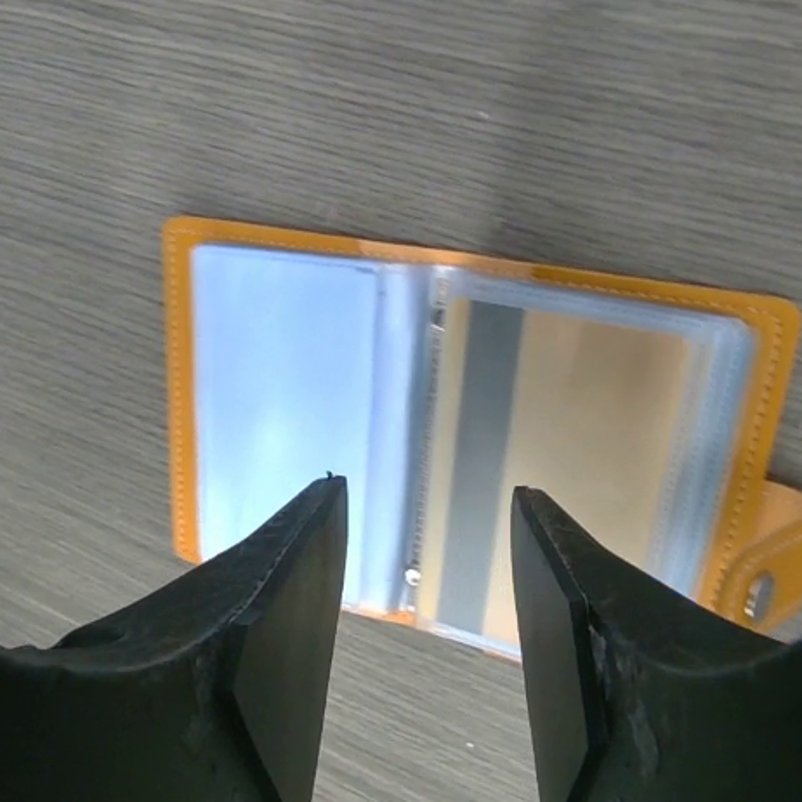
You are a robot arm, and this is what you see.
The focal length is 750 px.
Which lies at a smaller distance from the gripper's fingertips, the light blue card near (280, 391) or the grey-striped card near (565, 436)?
grey-striped card
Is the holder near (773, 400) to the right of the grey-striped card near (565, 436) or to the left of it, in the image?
right
